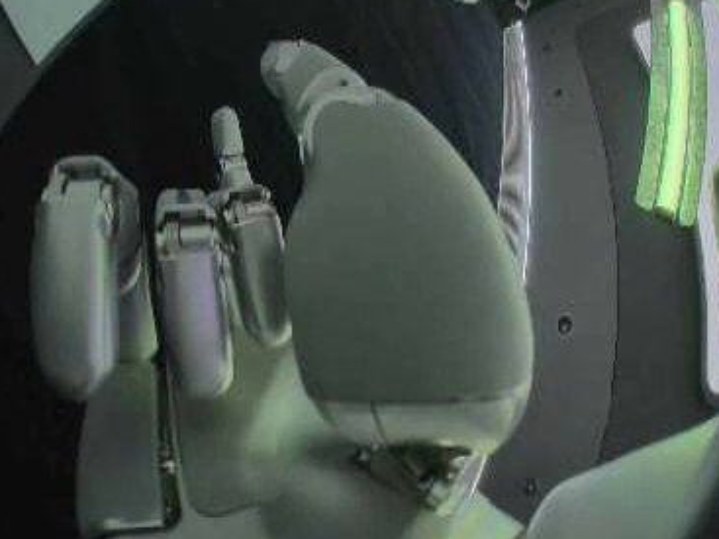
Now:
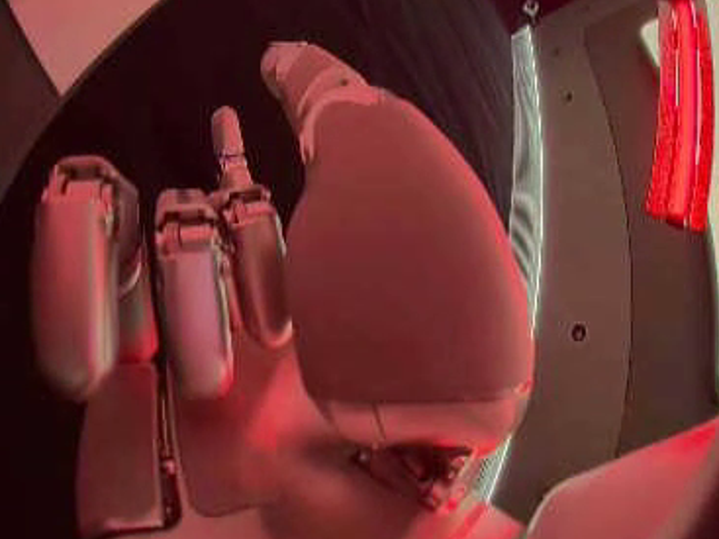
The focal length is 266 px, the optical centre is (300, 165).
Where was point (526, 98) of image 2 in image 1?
[515, 92]
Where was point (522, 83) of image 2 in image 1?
[512, 77]
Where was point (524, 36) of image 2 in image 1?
[515, 31]
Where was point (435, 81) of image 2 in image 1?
[425, 69]
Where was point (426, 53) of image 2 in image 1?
[416, 42]
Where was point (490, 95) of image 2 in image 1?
[480, 86]
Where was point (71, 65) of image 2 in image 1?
[48, 32]
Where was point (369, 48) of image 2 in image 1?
[358, 33]
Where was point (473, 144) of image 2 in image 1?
[461, 134]
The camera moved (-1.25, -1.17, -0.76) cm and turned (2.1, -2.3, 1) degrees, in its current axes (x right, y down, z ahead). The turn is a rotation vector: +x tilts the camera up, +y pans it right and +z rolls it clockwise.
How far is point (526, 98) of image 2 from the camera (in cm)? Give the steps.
Match in image 1: (515, 92)
Lens distortion: too large to triangulate
Estimated depth ≈ 199.6 cm
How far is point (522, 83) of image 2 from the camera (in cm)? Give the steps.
Match in image 1: (512, 77)
Lens distortion: too large to triangulate
Estimated depth ≈ 206.5 cm
